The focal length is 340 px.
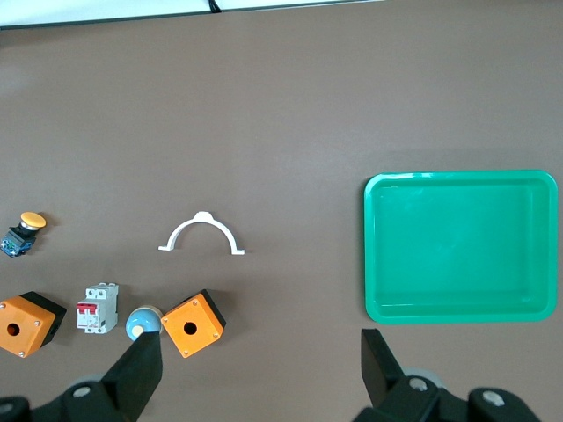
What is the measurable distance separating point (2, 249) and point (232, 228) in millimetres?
407

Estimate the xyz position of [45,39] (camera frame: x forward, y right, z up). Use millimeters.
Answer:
(607, -428, 312)

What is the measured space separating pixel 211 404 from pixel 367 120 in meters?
0.595

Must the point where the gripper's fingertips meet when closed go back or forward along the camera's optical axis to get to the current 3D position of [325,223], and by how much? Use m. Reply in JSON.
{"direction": "forward", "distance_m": 0.451}

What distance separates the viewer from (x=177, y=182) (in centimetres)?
61.4

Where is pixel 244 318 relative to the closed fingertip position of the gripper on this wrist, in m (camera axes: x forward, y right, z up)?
(0.459, -0.061, -0.135)

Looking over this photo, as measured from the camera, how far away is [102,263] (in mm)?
621

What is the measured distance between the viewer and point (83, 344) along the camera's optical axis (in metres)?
0.627

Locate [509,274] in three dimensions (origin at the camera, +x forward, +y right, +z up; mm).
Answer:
(613, 411, -113)

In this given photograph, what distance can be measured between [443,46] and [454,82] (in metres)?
0.066

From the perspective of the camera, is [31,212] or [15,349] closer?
[15,349]

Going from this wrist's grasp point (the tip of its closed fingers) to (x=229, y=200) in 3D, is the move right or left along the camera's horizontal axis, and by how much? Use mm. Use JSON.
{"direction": "left", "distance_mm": 87}

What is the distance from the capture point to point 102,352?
62.7 cm

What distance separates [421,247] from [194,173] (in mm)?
431

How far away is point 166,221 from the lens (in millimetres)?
617

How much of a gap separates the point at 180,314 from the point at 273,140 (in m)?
0.337

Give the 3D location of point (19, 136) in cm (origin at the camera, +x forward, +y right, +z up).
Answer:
(61.4, -48.0, 13.8)

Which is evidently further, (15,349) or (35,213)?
(35,213)

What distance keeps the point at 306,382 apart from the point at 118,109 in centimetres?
60.6

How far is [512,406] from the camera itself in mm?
92

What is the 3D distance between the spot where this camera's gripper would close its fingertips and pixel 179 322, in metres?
0.443

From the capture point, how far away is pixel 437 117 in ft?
1.985

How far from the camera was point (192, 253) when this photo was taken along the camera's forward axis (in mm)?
619

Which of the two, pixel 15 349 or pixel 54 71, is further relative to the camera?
pixel 54 71

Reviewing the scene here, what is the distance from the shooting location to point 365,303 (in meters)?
0.595
